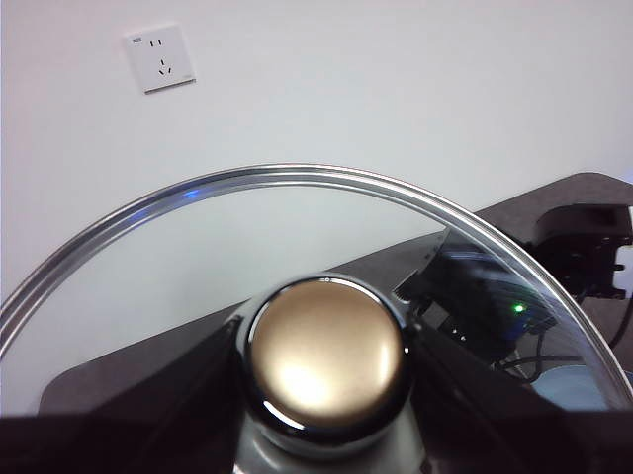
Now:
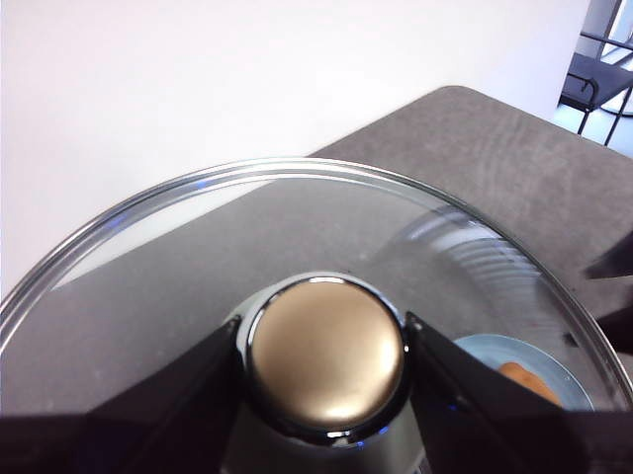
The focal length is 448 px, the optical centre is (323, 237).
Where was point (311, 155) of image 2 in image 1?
[447, 223]
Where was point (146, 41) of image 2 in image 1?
[335, 133]
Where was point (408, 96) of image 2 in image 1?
[542, 179]
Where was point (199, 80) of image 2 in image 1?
[366, 159]
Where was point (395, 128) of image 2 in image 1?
[527, 205]
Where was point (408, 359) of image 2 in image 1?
on the gripper
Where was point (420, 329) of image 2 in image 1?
on the gripper
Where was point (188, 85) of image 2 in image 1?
[358, 162]
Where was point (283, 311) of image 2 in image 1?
moved
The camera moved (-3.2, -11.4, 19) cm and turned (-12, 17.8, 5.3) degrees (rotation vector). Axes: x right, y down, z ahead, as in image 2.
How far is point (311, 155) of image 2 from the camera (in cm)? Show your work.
Same point in image 1: (447, 223)
Lens distortion: small
With the camera's turn undone = (447, 223) rotated by (12, -17.8, -5.3) degrees = (300, 124)
Parallax in y = 124 - 155 = -31 px
Pixels from centre = 124 - 237 = -113 px
Depth = (focal length * move down - pixels from centre * move ahead) / parallax = (448 * (-11.4) - (-113) * 19) / (-31) = (-5107.2 - (-2147)) / (-31) = -2960.2 / (-31) = 95.5 cm
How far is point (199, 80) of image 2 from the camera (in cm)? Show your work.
Same point in image 1: (366, 159)
Lens distortion: small
With the camera's turn undone = (366, 159) rotated by (12, -17.8, -5.3) degrees = (210, 56)
Parallax in y = 56 - 80 = -24 px
Pixels from centre = 56 - 237 = -181 px
Depth = (focal length * move down - pixels from centre * move ahead) / parallax = (448 * (-11.4) - (-181) * 19) / (-24) = (-5107.2 - (-3439)) / (-24) = -1668.2 / (-24) = 69.5 cm
